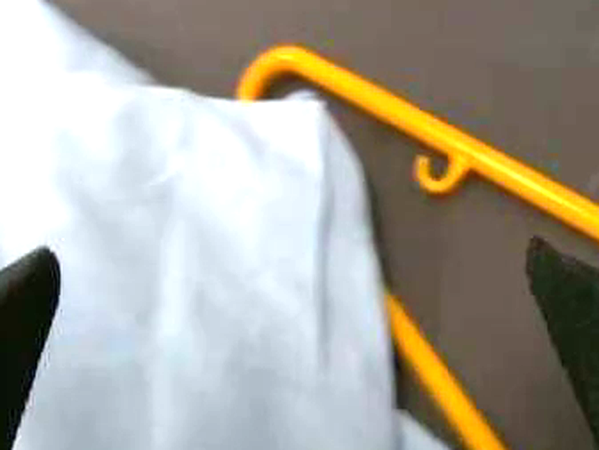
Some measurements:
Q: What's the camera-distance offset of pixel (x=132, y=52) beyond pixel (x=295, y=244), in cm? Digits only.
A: 12.5
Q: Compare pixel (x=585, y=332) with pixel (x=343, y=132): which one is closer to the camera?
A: pixel (x=585, y=332)
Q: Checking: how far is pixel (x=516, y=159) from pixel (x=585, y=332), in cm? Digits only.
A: 19.7
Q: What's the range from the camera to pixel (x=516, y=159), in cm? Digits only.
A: 29.6
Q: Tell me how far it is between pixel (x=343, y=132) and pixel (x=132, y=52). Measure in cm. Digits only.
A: 16.1
